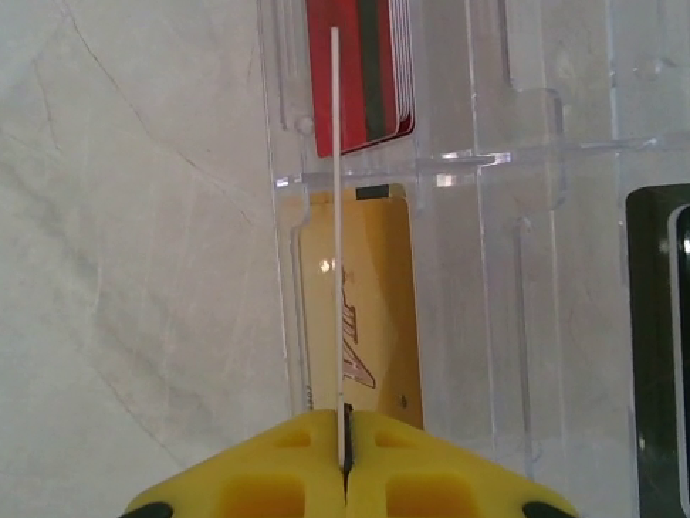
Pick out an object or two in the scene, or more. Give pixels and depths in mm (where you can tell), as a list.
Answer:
- thin card (340, 249)
- gold card (361, 320): 153 mm

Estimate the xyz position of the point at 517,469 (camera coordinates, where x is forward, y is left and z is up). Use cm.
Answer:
(20.6, -6.3, -7.6)

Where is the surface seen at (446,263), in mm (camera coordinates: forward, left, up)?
(194, -35, -1)

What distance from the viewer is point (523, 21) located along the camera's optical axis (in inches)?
7.69

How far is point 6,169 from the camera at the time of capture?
0.162m

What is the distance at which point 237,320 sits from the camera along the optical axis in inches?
7.11

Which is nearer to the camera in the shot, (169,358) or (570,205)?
(169,358)

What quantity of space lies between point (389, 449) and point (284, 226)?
4.45 inches

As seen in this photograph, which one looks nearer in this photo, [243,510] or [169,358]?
[243,510]

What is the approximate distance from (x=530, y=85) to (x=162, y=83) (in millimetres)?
126

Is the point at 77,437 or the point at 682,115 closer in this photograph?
the point at 77,437

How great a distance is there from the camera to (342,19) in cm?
14.8

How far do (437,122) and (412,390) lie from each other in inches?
3.71

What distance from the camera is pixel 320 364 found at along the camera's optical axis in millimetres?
180

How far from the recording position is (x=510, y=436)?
0.204 meters

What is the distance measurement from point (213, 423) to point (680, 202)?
146 mm

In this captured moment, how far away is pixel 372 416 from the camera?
90 mm

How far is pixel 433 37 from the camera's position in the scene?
0.616ft
